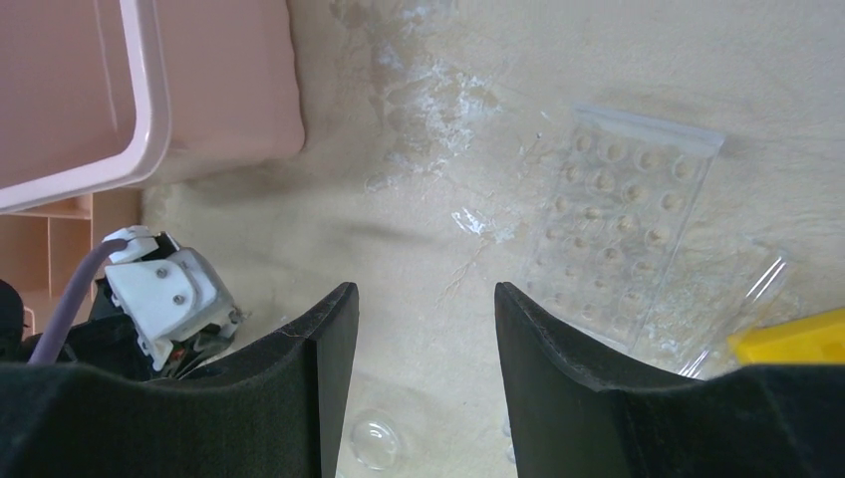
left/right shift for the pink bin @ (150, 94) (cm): 13 to the left
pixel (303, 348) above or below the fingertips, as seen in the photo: below
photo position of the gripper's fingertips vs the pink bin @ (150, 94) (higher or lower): lower
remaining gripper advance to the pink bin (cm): 10
